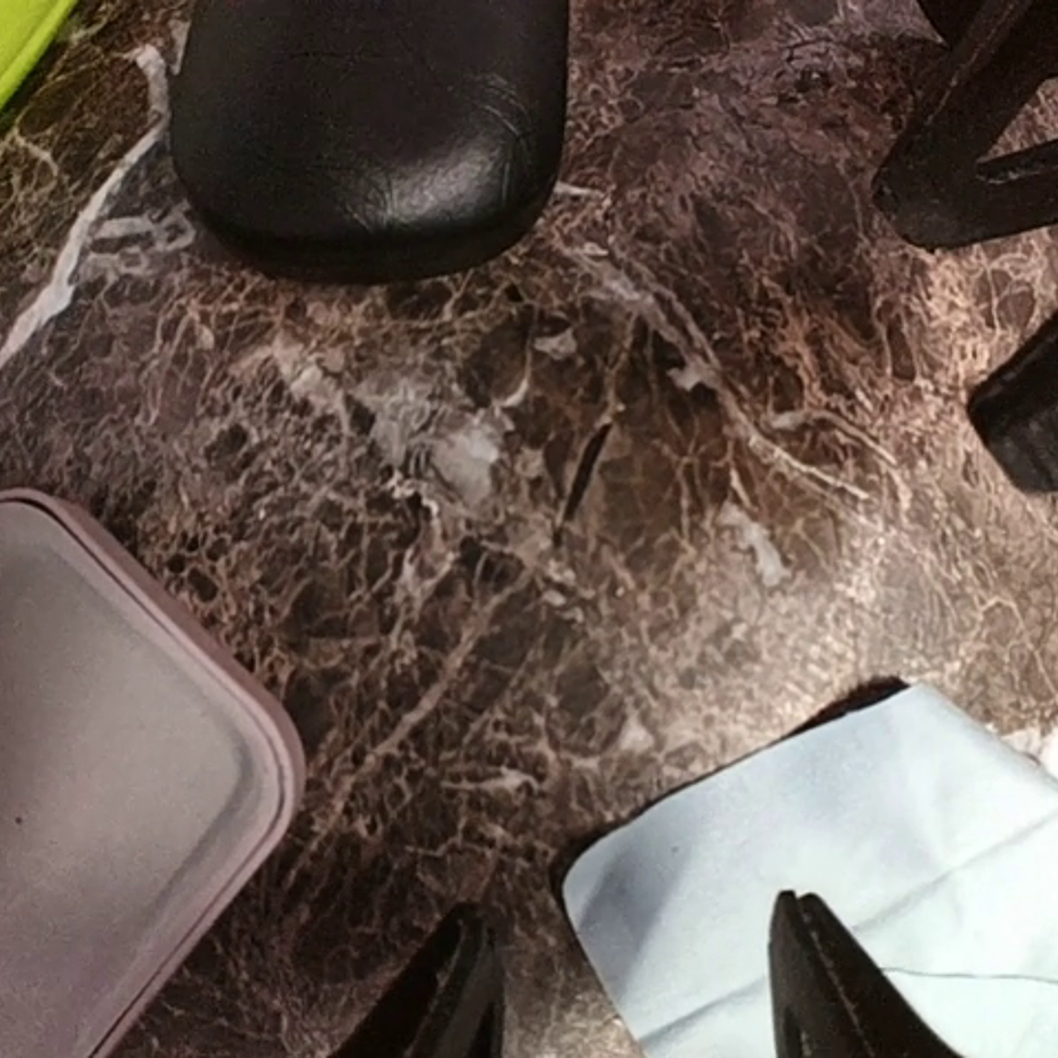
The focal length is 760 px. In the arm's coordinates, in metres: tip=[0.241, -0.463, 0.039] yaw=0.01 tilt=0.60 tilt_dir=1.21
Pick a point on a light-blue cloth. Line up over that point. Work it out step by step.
Light-blue cloth: at (1023, 920)
Where the gripper would land: (606, 885)
Error right in the image ≈ 0.089 m
Error up in the image ≈ -0.025 m
Image right, in the arm's axes = (cos(yaw), sin(yaw)) = (cos(0.01), sin(0.01)) = (1.000, 0.010)
Image up, in the arm's axes = (-sin(yaw), cos(yaw)) = (-0.010, 1.000)
Move = error right × image right + error up × image up = 0.089 × (1.000, 0.010) + (-0.025) × (-0.010, 1.000) = (0.089, -0.024) m
New position = tip + move = (0.241, -0.463) + (0.089, -0.024) = (0.330, -0.487) m
Distance to move = √(0.089² + (-0.024)²) = 0.092 m
Lined up before the move (within 0.02 m)? 0.092 ≥ 0.02, so no
